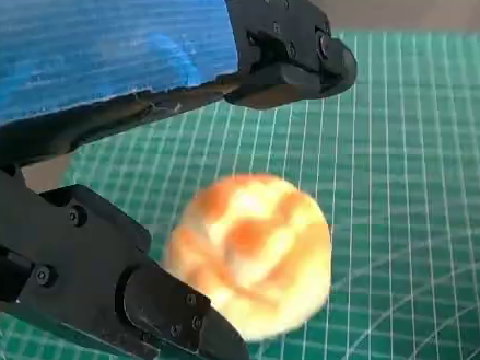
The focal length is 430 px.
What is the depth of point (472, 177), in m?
0.234
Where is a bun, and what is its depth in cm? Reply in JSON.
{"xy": [249, 251], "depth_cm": 17.7}
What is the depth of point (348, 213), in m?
0.231
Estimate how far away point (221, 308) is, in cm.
17.7
